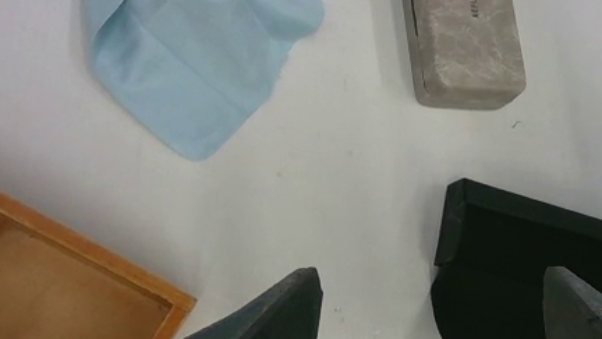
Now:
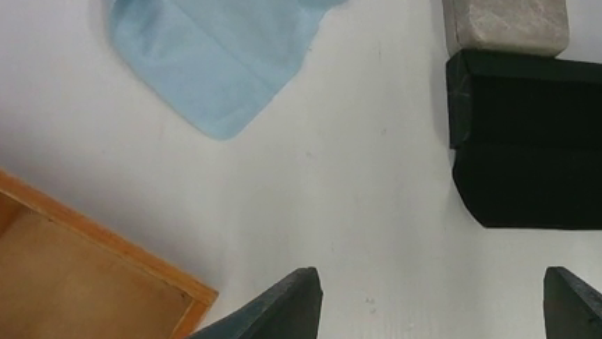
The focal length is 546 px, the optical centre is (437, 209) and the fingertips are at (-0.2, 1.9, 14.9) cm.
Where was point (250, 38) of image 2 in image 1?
[223, 66]
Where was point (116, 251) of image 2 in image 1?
[100, 263]
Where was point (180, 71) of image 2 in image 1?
[157, 97]
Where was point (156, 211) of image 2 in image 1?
[135, 226]
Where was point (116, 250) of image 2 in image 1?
[100, 261]
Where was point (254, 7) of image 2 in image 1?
[227, 38]
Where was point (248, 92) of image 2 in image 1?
[222, 116]
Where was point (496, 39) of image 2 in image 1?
[460, 86]
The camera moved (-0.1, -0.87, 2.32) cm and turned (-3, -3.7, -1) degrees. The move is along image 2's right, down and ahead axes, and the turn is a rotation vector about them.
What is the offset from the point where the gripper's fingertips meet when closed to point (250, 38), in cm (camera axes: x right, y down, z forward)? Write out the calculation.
Match in image 1: (223, 66)
Lens distortion: small
Without the rotation = (223, 66) rotated by (3, 3.7, 1) degrees = (263, 35)
Shift in x = 263 - 250 = 13 px
Pixels from centre = 263 - 437 = -174 px
Depth = (focal length × move right - pixels from centre × move ahead) / shift = (546 × (-0.1) - (-174) × 2.32) / 13 = (-54.6 - (-403.68)) / 13 = 349.08 / 13 = 26.9 cm
Right of the camera ≈ -9.3 cm
Down from the camera ≈ -8.5 cm
From the fingertips = (right, down, depth) - fingertips = (-9.3, -8.5, 26.9) - (-0.2, 1.9, 14.9) = (-9.1, -10.4, 12.0) cm
Would closing now pinch that exact spot? no
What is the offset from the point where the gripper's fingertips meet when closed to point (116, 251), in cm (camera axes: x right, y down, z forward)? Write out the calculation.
Match in image 1: (100, 263)
Lens distortion: small
Without the rotation = (100, 263) rotated by (3, 3.7, 1) degrees = (147, 227)
Shift in x = 147 - 116 = 31 px
Pixels from centre = 147 - 437 = -290 px
Depth = (focal length × move right - pixels from centre × move ahead) / shift = (546 × (-0.1) - (-290) × 2.32) / 31 = (-54.6 - (-672.8)) / 31 = 618.2 / 31 = 19.9 cm
Right of the camera ≈ -11.9 cm
Down from the camera ≈ 1.6 cm
From the fingertips = (right, down, depth) - fingertips = (-11.9, 1.6, 19.9) - (-0.2, 1.9, 14.9) = (-11.7, -0.3, 5.0) cm
Would closing now pinch that exact spot? no
